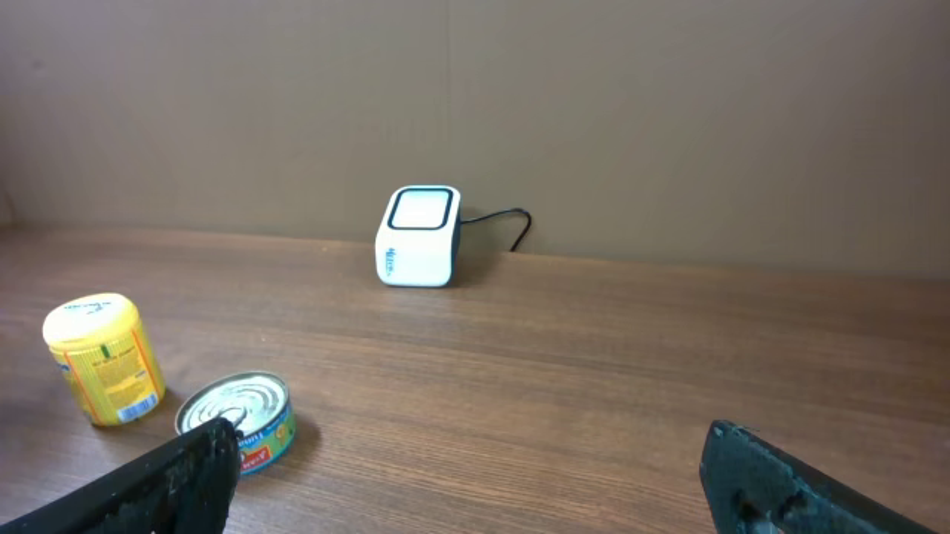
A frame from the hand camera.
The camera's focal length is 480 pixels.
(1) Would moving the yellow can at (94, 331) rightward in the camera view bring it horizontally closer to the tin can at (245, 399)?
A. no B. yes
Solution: B
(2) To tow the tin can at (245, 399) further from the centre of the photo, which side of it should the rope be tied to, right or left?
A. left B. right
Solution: A
